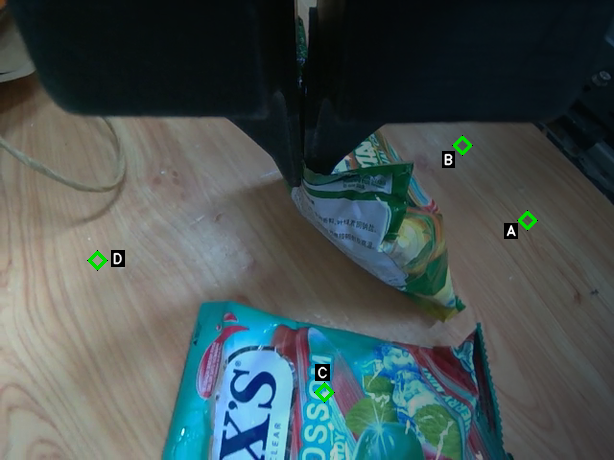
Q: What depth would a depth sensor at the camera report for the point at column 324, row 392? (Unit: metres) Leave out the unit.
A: 0.162
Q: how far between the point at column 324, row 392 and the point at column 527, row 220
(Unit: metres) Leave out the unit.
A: 0.193
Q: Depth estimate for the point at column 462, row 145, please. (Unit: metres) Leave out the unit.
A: 0.279
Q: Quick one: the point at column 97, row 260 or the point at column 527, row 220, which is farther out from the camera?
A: point at column 527, row 220
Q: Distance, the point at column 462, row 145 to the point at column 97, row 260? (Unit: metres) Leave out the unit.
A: 0.256
